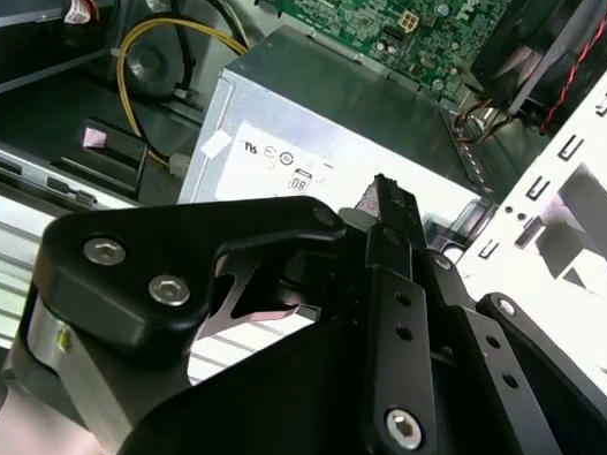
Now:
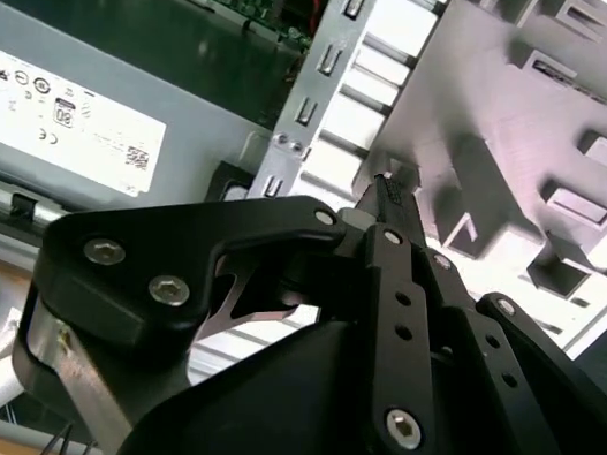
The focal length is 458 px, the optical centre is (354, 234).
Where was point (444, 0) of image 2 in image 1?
hidden
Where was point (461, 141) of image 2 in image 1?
[576, 181]
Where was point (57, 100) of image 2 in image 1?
[296, 171]
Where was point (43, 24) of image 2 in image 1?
[302, 108]
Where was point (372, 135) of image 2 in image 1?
hidden
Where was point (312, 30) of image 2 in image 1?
[549, 119]
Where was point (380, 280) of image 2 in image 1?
on the gripper
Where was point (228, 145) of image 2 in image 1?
[444, 210]
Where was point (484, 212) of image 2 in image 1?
out of view
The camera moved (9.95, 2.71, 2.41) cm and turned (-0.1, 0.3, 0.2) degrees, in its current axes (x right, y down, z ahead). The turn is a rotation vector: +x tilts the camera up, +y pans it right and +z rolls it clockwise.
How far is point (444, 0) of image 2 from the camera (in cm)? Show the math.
Match in image 1: hidden, so can't triangulate
Depth ≈ 30.8 cm
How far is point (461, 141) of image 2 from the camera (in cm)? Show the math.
Match in image 1: (576, 181)
Lens distortion: small
With the camera's turn undone = (576, 181) rotated by (0.1, -0.3, -0.2) degrees = (573, 180)
Parallax in x = 573 - 461 = 112 px
Pixels from centre = 573 - 354 = 219 px
Depth = (focal length · move right - pixels from centre · move ahead) / parallax = (458 · 9.95 - 219 · 2.41) / 112 = (4557.1 - 527.79) / 112 = 4029.31 / 112 = 36.0 cm
